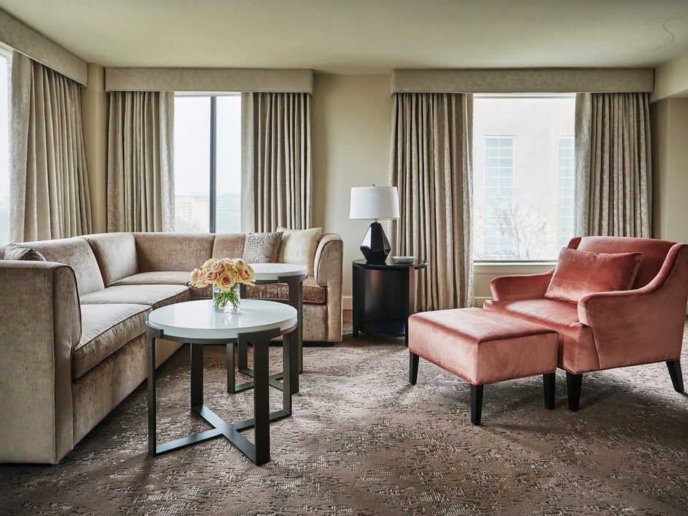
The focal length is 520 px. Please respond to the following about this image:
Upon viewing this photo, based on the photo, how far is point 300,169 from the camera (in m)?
5.33

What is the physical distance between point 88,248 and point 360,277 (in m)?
2.06

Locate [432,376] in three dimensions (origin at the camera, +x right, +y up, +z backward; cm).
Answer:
(54, -73, -321)

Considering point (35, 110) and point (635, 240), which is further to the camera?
point (35, 110)

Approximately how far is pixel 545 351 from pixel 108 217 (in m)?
4.39

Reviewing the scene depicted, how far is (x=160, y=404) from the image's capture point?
2679mm

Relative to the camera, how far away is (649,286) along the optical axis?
280 cm

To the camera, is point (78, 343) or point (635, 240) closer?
point (78, 343)

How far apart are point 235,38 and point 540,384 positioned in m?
3.51

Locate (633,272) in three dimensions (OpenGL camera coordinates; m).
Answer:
(1.60, -0.08, -2.92)

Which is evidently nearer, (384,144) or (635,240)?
(635,240)

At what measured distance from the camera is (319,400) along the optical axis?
277 centimetres

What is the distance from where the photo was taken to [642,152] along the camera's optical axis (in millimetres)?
5340

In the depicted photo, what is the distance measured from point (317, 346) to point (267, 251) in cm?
91

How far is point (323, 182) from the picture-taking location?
5489 millimetres

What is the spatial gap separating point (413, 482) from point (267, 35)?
11.9 feet

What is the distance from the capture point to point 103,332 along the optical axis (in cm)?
237

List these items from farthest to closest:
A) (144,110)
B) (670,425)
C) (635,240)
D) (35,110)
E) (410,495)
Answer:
(144,110) → (35,110) → (635,240) → (670,425) → (410,495)

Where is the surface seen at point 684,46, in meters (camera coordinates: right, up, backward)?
(2.94, 1.83, -4.58)

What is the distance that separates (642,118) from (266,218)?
12.9ft

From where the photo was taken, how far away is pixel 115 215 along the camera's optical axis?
5.27m

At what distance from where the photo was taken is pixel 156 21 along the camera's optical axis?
12.9 feet

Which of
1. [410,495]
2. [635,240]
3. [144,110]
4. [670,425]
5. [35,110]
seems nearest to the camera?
[410,495]
